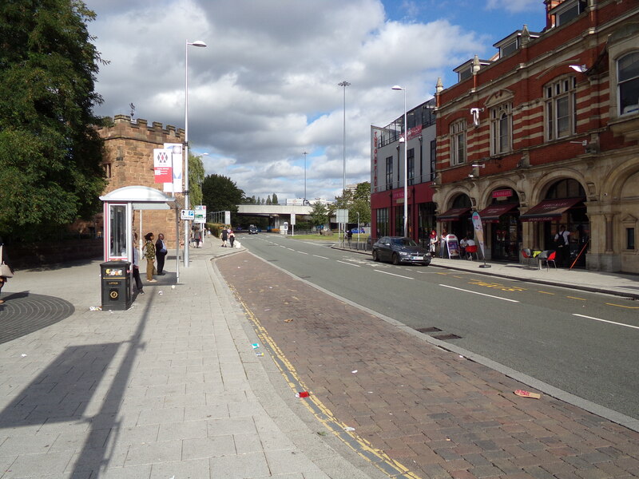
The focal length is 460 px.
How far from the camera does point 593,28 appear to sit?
1884 centimetres

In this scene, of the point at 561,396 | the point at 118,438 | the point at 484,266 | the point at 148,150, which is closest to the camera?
the point at 118,438

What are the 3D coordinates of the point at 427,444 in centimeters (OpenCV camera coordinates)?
(91, 172, 387)

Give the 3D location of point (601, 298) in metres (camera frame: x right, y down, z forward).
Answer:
(7.66, 1.62, 12.55)

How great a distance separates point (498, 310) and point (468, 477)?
7.56 meters

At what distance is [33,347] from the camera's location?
265 inches

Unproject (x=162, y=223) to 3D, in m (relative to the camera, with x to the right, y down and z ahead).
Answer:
(-11.53, -1.20, 33.88)

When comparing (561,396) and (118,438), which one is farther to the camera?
(561,396)

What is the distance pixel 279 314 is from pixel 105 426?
6094mm

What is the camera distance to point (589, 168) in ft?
62.5

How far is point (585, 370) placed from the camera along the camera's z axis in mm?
5879

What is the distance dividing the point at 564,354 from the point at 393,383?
116 inches

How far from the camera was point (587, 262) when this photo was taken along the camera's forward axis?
1939 cm

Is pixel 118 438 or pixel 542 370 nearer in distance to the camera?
pixel 118 438

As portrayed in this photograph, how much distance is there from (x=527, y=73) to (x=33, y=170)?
2220 cm

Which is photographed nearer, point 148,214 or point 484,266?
point 484,266

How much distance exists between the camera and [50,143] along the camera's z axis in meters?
16.5

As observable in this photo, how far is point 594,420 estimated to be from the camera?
436 cm

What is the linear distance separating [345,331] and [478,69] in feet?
77.6

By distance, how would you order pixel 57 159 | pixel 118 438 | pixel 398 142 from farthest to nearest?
pixel 398 142 > pixel 57 159 > pixel 118 438

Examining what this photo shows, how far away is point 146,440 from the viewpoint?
150 inches

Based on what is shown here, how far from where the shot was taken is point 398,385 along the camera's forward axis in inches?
212

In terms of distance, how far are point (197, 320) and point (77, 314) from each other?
269 cm
